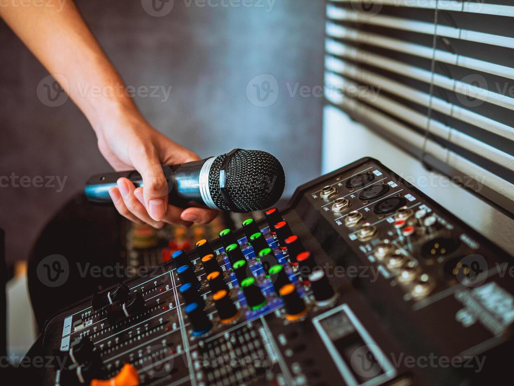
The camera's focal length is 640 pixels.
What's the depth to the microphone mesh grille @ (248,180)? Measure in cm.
approx. 50.0 centimetres

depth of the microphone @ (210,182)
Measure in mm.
approx. 523 millimetres

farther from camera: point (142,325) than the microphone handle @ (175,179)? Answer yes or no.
no

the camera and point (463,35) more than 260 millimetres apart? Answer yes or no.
yes

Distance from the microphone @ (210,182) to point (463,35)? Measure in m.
approx. 0.245 metres

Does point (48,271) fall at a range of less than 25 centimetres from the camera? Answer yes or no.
no

